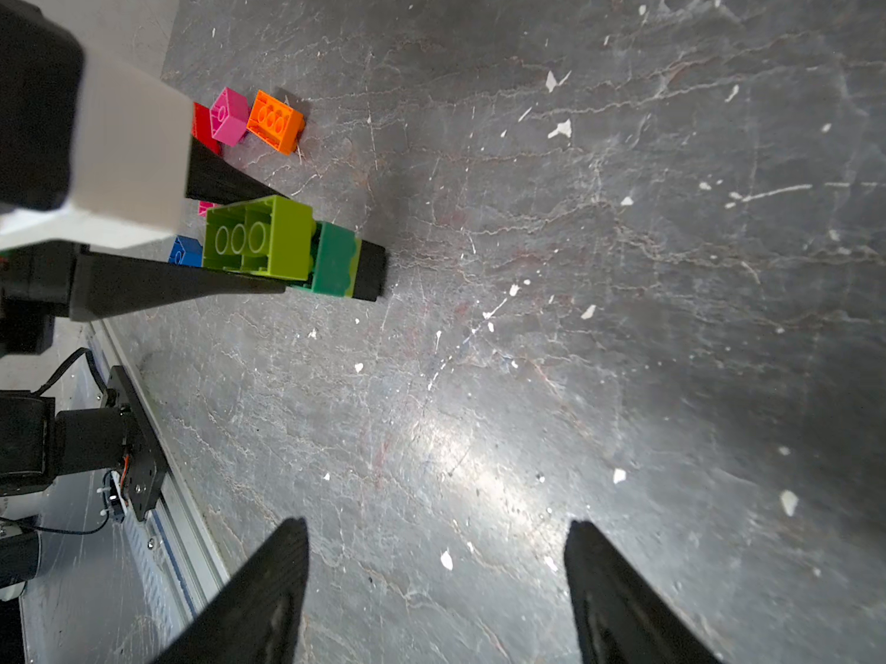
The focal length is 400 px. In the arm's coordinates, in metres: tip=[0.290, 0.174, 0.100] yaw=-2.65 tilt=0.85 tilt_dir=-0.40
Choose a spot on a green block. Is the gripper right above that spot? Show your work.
Green block: at (319, 254)
Where the gripper would land: (571, 470)
Error right in the picture ≈ -0.102 m
Error up in the picture ≈ 0.092 m
Picture right, in the arm's axes = (cos(yaw), sin(yaw)) = (cos(-2.65), sin(-2.65)) = (-0.882, -0.472)
Picture up, in the arm's axes = (-sin(yaw), cos(yaw)) = (0.472, -0.882)
Move = error right · picture right + error up · picture up = -0.102 · (-0.882, -0.472) + 0.092 · (0.472, -0.882) = (0.133, -0.033) m
New position = tip + move = (0.290, 0.174) + (0.133, -0.033) = (0.423, 0.141) m
Length of the move = √(0.133² + (-0.033)²) = 0.137 m
Lined up (within 0.02 m)? 0.137 ≥ 0.02, so no
